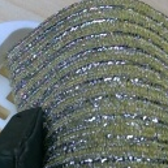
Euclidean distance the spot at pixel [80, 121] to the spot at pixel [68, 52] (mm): 24
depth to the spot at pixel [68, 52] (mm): 94
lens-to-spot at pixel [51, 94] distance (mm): 93
